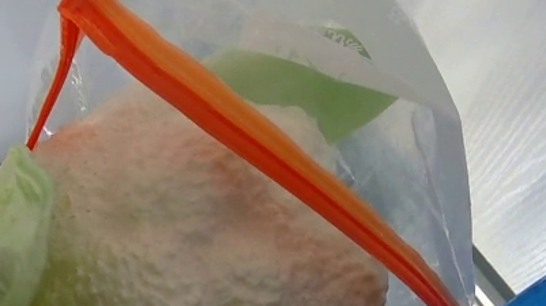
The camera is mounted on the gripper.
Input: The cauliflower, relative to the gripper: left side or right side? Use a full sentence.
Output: To grasp the cauliflower, the jaws have to slide left.
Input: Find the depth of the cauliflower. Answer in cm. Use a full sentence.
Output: In this image, the depth of the cauliflower is roughly 9.2 cm.
